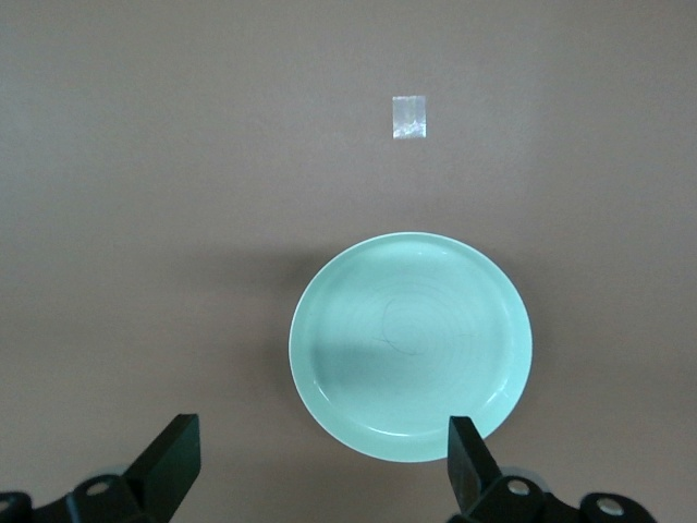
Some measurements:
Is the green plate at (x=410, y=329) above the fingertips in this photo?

yes

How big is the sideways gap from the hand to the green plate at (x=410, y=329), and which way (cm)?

5.5cm to the right

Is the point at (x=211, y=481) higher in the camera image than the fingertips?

no

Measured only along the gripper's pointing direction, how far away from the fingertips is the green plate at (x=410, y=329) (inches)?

6.6in

